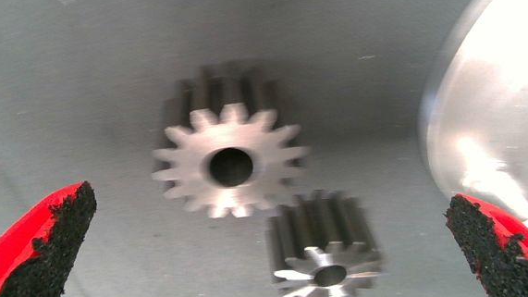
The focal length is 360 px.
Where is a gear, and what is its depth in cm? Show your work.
Position in the image: (324, 253)
Opposite edges: (273, 269), (368, 229)
Apparent span = √((368 − 273)² + (269 − 229)²) = 103 px
Physical span ≈ 3.7 cm
Distance = focal length × physical span ÷ apparent span = 360 × 3.7 ÷ 103 = 12.9 cm
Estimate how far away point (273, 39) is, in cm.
10.3
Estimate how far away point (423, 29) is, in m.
0.10
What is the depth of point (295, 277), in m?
0.13
